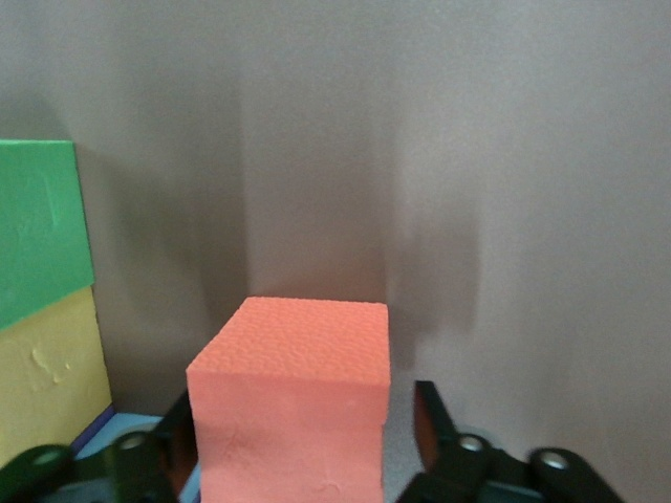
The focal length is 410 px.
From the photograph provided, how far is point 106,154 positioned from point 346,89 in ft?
0.328

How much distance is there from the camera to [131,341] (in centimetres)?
18.6

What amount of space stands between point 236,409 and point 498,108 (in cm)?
13.2

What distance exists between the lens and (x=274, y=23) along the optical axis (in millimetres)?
144

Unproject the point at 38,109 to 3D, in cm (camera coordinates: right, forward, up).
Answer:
(-12.0, 16.1, 5.9)

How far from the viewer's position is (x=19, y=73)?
0.519 feet

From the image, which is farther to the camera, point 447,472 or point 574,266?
point 574,266

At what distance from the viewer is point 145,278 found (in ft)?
0.578

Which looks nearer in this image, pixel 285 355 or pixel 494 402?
pixel 285 355

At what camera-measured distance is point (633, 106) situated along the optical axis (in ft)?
0.455

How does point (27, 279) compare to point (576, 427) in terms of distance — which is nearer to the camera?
point (27, 279)

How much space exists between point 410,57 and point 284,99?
1.87 inches

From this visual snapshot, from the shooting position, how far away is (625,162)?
5.65 inches

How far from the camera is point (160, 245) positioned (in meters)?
0.171

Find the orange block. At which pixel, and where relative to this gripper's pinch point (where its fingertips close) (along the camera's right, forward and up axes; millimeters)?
(295, 402), offset (-2, -52, 22)

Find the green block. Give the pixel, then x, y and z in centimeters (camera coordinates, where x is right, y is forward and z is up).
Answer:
[41,226], at (-11.1, 15.0, 1.1)

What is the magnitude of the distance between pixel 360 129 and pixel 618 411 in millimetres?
158

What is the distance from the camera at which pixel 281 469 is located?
4.71 inches

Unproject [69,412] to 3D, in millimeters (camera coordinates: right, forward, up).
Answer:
(-114, 170, -66)
